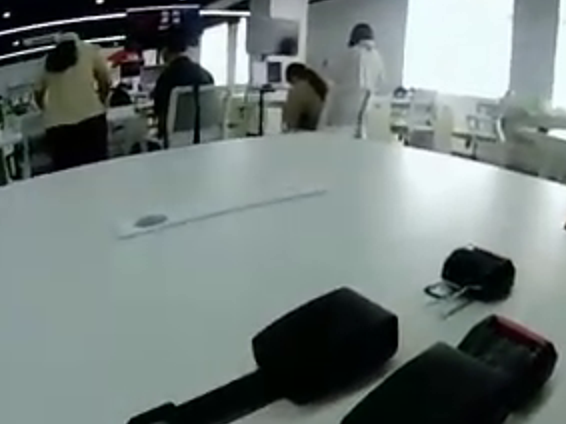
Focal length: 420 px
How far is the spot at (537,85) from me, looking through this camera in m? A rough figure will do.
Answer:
Roughly 3.5 m from the viewpoint.
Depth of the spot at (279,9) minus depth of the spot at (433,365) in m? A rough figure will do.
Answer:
Close to 5.4 m.
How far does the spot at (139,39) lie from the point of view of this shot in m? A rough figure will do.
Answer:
Roughly 3.2 m from the viewpoint.
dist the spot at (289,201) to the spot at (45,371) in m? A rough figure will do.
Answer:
0.4 m
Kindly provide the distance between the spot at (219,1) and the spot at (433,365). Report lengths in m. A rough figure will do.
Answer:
About 6.7 m apart.
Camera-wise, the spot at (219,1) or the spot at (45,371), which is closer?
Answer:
Pretty sure it's the spot at (45,371).
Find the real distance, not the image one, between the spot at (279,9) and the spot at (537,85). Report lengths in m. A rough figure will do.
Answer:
3.7 m
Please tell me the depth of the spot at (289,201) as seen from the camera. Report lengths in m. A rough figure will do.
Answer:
Close to 0.5 m.
